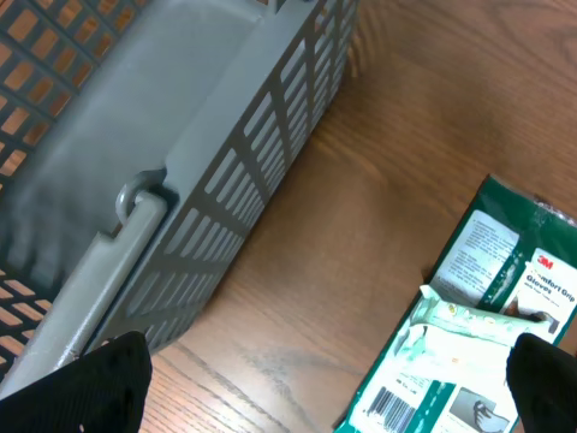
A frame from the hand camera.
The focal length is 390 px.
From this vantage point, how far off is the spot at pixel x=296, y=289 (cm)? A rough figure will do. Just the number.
39
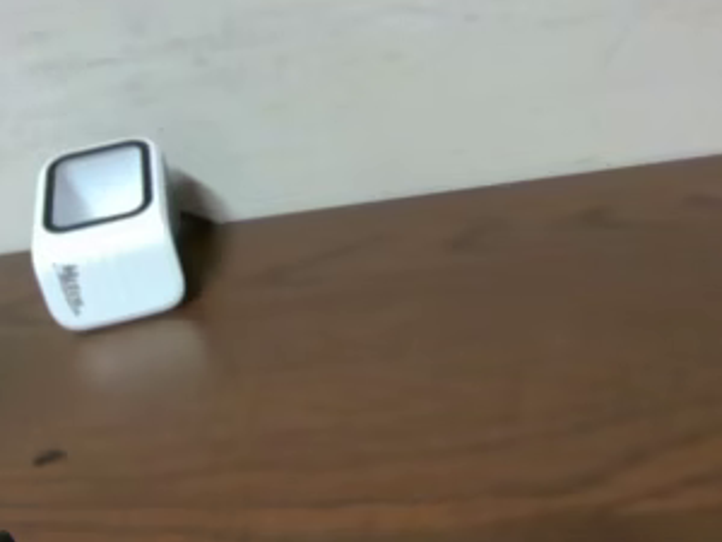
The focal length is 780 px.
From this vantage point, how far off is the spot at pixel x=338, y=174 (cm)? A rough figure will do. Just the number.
61
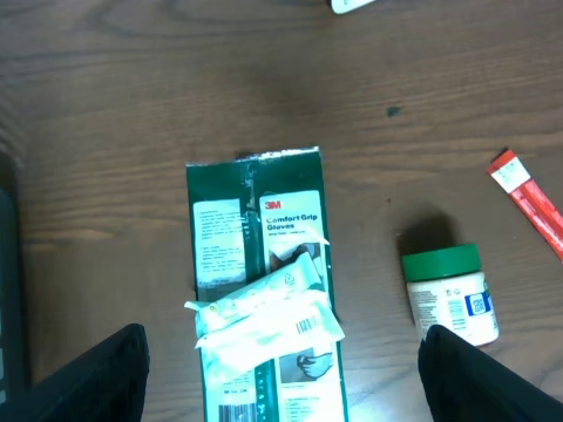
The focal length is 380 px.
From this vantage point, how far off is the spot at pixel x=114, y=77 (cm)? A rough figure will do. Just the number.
42
